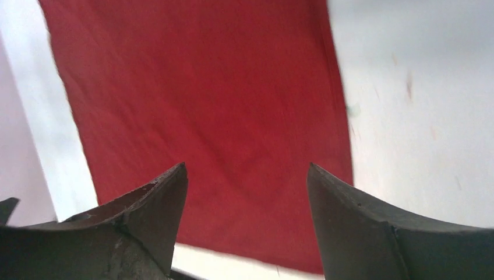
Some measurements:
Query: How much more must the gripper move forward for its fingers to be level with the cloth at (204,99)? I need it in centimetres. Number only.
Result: 15
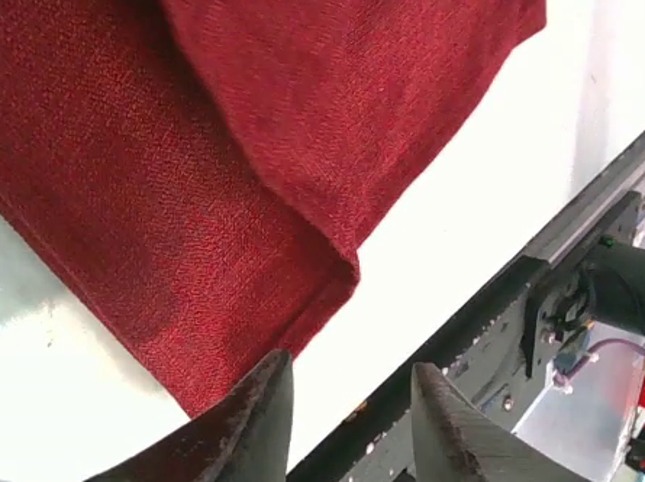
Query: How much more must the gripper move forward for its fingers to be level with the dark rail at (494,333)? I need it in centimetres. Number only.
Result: 15
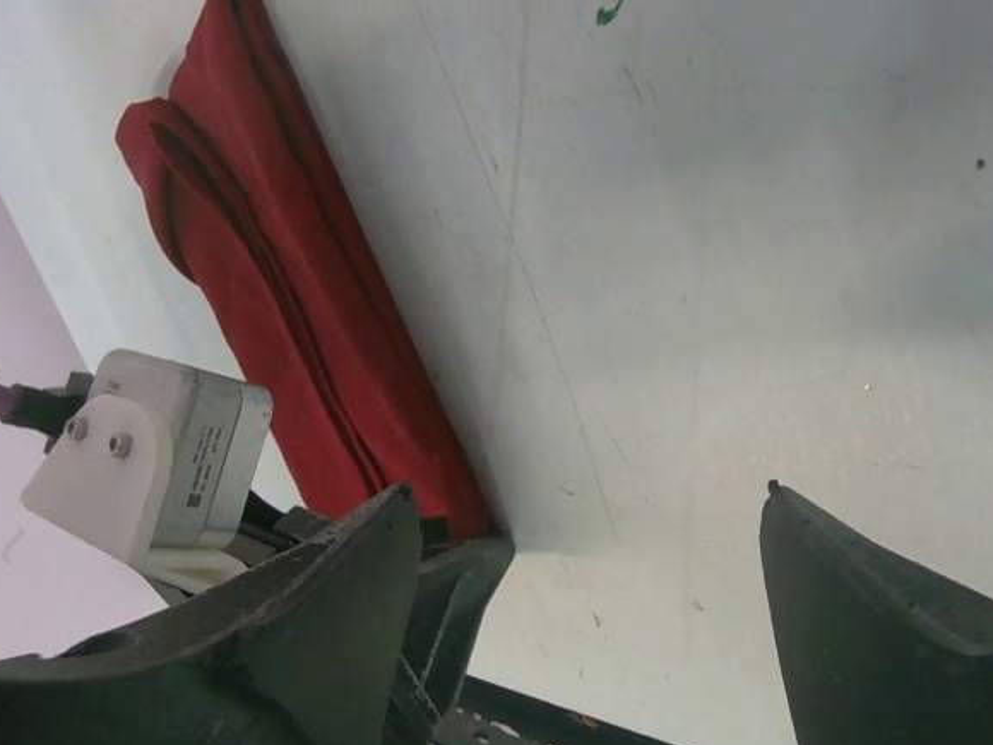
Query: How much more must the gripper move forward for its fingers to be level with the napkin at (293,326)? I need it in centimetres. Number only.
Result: 17
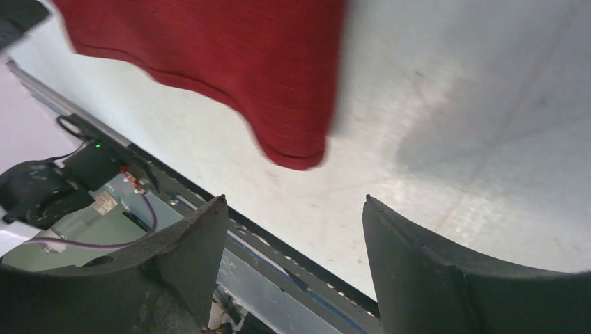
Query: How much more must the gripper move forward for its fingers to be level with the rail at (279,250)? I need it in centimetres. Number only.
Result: 6
